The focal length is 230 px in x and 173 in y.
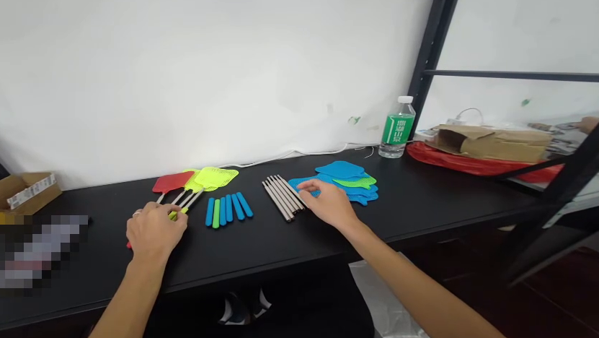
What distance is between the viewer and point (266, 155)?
2.250 ft

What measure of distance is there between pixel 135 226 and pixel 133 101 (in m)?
0.394

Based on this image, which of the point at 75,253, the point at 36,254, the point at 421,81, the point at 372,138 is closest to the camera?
the point at 36,254

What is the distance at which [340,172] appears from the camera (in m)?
0.623

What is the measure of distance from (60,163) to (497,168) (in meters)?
1.065

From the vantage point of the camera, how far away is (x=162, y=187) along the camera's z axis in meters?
0.542

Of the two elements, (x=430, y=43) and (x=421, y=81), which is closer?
(x=430, y=43)

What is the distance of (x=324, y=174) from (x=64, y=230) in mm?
580

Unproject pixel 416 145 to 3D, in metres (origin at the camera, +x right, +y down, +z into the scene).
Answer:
(0.330, -0.094, 0.730)

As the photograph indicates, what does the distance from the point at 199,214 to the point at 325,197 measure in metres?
0.260

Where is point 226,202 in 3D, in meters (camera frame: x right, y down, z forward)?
(-0.162, 0.097, 0.498)

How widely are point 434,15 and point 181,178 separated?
836mm

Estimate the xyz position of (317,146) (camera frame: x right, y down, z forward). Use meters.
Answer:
(0.055, -0.098, 0.762)

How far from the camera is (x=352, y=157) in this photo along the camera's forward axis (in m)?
0.773

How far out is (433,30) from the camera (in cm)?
60.1

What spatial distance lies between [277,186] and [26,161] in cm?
64.5

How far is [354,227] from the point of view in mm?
404

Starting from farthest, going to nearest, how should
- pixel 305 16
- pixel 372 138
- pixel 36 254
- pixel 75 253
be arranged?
pixel 372 138, pixel 305 16, pixel 75 253, pixel 36 254

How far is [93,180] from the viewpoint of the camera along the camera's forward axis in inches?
21.66

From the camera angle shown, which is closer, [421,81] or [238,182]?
[238,182]

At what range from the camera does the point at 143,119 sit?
0.511 m

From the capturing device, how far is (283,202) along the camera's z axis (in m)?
0.509
